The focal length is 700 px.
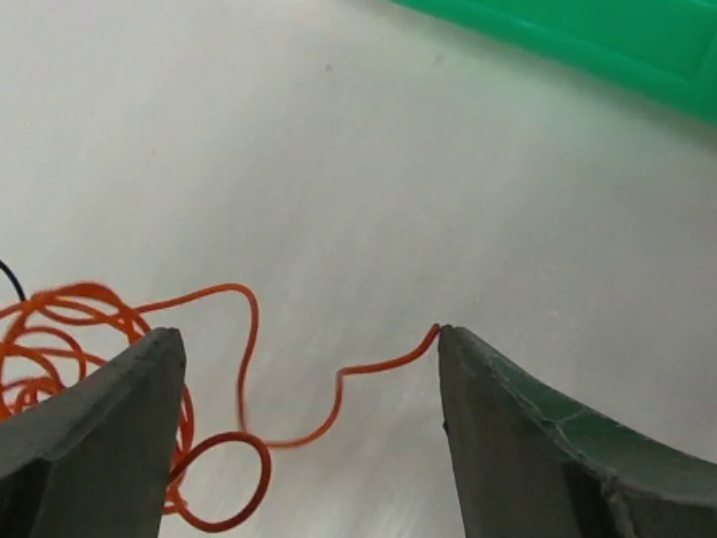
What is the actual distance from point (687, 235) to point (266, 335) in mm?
131

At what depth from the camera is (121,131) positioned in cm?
29.7

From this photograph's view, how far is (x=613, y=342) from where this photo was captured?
7.54 inches

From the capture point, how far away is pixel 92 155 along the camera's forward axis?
0.30m

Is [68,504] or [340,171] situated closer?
[68,504]

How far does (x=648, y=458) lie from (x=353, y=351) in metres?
0.14

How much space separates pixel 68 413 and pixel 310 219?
0.16 m

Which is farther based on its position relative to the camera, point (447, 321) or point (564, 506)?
point (447, 321)

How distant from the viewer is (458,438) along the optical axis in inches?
5.20

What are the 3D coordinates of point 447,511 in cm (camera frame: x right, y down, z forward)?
(2.4, 6.7, 19.5)

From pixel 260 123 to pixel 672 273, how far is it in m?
0.15

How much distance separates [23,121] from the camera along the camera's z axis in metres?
0.33

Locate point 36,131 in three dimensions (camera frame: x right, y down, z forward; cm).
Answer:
(-15.4, -6.6, 32.2)

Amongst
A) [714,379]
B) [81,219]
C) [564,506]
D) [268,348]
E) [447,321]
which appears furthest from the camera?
[81,219]

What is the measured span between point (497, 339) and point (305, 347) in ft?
0.20

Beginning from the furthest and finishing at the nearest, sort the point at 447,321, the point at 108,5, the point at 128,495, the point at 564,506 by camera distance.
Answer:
the point at 108,5 > the point at 447,321 > the point at 128,495 > the point at 564,506

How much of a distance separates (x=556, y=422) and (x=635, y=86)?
12.0 centimetres

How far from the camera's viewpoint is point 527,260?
20.8cm

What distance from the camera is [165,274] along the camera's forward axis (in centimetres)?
26.3

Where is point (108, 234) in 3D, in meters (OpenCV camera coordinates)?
(-0.104, -0.014, 0.282)

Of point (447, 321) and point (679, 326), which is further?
point (447, 321)

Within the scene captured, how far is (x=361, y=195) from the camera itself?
237mm

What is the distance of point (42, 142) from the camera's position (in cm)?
31.7
